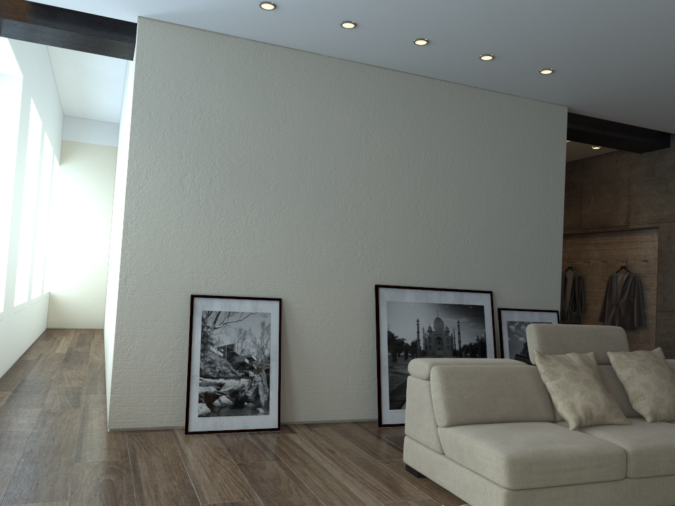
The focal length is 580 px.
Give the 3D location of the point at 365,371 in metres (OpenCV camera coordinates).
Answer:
(0.23, 0.99, 4.88)

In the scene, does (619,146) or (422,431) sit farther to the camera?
(619,146)

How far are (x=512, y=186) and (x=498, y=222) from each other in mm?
378

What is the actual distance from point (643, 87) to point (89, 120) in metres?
9.51

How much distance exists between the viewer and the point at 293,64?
470 centimetres

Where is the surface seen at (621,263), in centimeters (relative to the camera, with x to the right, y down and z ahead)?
(356, 13, 732)

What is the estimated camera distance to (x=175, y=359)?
4.30 metres

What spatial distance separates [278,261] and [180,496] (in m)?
2.04

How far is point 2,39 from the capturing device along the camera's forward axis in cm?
487

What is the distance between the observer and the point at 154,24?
170 inches

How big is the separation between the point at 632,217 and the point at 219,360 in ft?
17.7

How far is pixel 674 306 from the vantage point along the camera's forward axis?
21.3 ft

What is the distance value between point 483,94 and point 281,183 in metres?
2.14

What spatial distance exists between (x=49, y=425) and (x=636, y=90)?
5.54 m

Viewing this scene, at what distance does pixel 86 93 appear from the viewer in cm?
941

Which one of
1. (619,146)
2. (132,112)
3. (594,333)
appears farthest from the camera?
(619,146)

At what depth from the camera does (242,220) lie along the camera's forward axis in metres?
4.52

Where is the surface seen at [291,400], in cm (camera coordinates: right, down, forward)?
(-36, 117, 463)

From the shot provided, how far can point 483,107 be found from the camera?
17.7 feet

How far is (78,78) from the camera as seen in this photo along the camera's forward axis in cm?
871

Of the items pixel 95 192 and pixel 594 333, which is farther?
pixel 95 192

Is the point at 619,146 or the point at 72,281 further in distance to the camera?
the point at 72,281

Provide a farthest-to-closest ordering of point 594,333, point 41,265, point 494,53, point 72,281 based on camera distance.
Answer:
1. point 72,281
2. point 41,265
3. point 494,53
4. point 594,333
